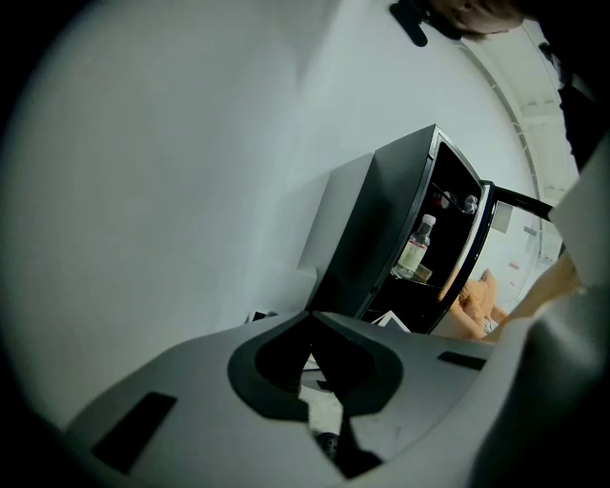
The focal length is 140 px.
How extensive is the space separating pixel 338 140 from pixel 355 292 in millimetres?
595

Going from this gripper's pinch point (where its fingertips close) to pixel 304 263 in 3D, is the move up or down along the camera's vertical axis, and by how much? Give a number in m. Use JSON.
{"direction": "down", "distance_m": 0.057}

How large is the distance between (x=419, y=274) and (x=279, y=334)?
0.592 meters

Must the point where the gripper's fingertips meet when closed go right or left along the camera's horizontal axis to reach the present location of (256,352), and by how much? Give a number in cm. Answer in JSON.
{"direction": "left", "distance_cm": 3.1}

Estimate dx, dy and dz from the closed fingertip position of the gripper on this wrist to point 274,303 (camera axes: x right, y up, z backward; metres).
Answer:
(-0.179, -0.261, -0.584)

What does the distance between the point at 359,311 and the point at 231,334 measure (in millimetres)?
455

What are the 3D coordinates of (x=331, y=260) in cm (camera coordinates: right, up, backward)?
(12.6, -9.7, -74.7)

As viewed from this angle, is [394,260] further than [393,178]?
No

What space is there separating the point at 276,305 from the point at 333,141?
0.805 meters

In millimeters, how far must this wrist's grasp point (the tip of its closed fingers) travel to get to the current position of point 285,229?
507

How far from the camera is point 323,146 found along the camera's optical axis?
0.510m

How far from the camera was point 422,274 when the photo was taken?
0.451 m

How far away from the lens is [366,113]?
0.516 meters

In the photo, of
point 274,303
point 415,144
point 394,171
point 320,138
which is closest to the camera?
point 415,144

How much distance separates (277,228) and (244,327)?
1.746ft

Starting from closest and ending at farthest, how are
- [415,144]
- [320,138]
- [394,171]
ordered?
[415,144], [394,171], [320,138]

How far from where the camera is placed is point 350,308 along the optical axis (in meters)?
0.475

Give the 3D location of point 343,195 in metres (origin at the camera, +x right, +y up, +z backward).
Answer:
(0.170, 0.219, -0.646)

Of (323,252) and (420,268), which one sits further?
(323,252)

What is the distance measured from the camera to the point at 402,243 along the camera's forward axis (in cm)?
34.8

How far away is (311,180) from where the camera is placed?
1.795 ft

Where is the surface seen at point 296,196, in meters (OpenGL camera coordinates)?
(-0.042, 0.184, -0.561)

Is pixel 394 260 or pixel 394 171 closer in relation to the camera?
pixel 394 260

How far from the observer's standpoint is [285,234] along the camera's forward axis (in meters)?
0.602

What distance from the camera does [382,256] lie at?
0.393 metres

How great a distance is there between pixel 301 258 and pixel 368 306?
403 mm

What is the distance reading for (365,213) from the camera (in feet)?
1.800
